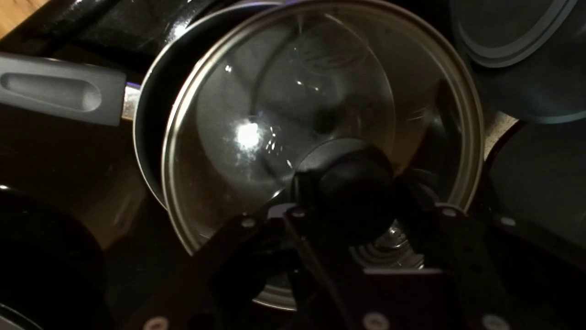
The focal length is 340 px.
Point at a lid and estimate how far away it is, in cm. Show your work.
Pixel: (332, 69)
Edge pixels: (166, 139), (474, 90)
Apparent span = sqrt((474 - 166)**2 + (139 - 90)**2) = 312 px
True span ~ 17.4 cm
Depth = focal length * true span / apparent span = 340 * 17.4 / 312 = 19.0 cm
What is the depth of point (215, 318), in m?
0.080
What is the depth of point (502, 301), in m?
0.074
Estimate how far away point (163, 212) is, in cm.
36.6
